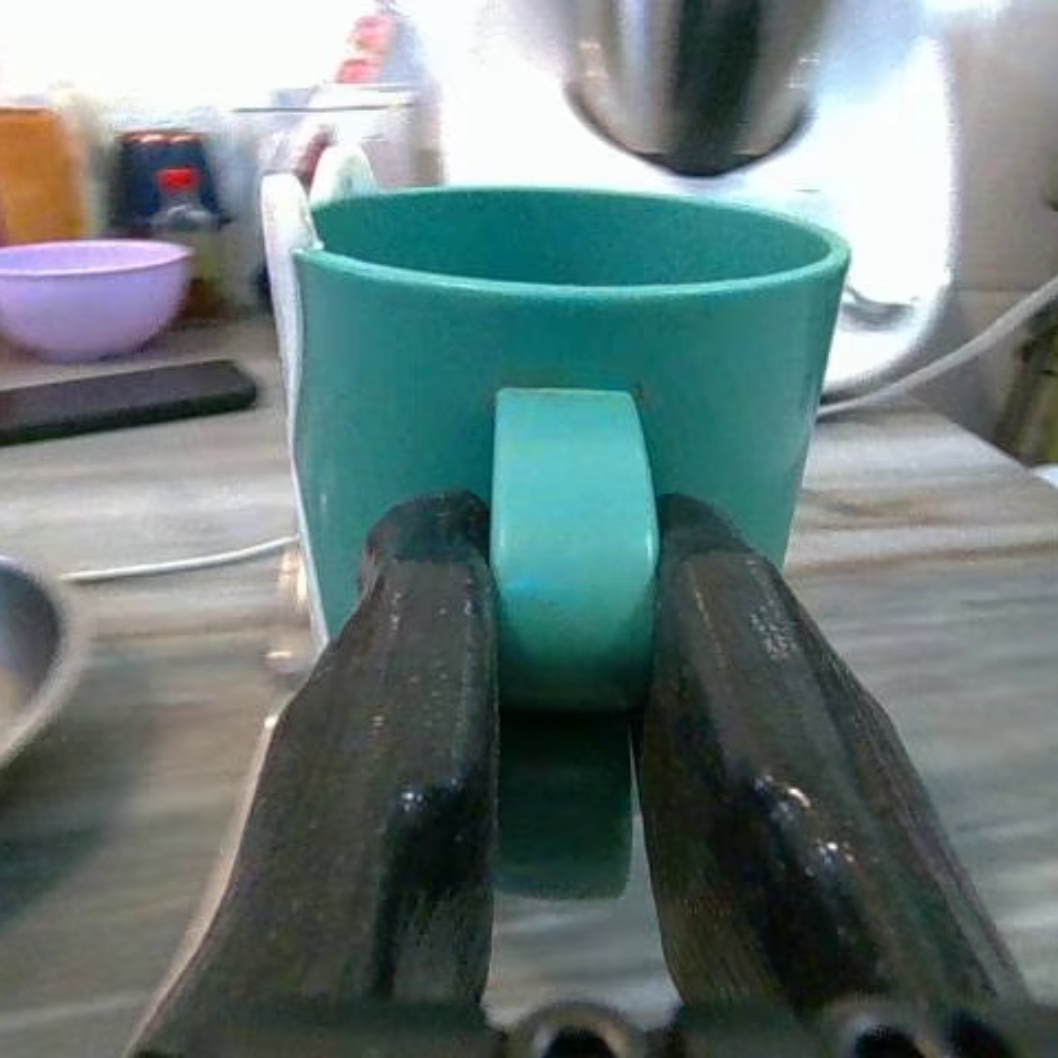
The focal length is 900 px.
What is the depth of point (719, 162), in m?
0.508
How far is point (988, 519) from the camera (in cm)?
37.4
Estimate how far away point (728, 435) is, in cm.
10.7
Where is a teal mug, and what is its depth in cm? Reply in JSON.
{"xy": [574, 358], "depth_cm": 9.2}
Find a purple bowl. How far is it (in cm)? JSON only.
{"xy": [89, 298], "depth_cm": 55.8}
